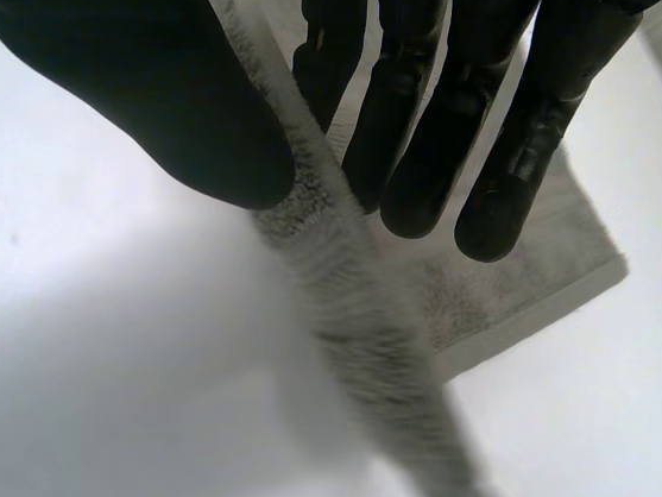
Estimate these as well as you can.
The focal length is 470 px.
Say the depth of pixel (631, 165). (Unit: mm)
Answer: The camera is 495 mm from pixel (631, 165).
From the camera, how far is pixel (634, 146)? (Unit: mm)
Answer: Somewhere near 507 mm.
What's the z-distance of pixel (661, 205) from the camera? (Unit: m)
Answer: Roughly 0.496 m.
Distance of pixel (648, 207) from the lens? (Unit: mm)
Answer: 484 mm or so.
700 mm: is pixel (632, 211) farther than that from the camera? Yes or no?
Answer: no
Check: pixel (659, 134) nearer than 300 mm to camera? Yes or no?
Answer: no
